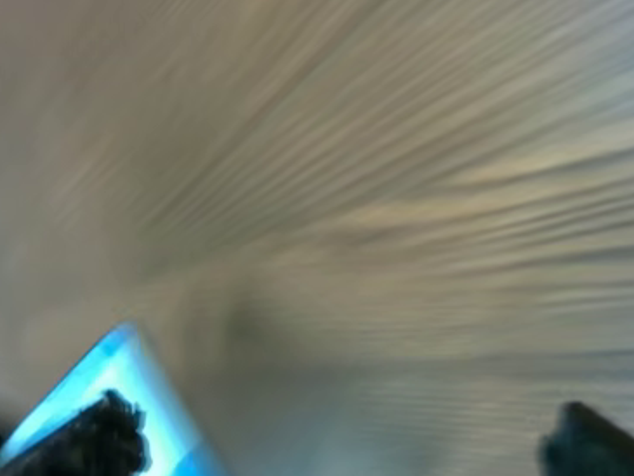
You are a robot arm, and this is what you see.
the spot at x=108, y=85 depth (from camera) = 438 mm
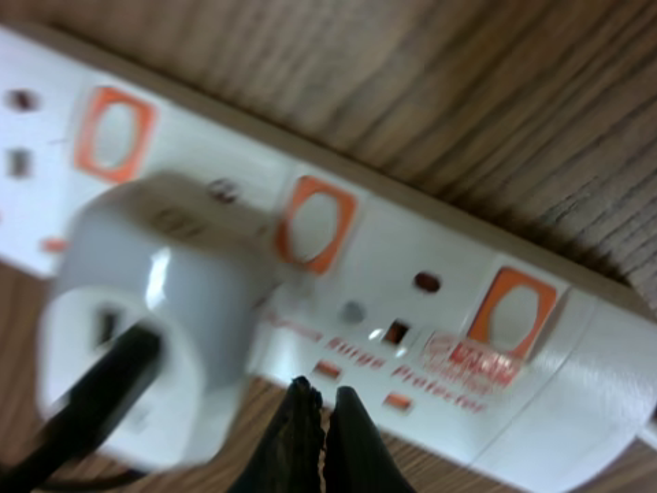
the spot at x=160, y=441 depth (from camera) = 103 mm
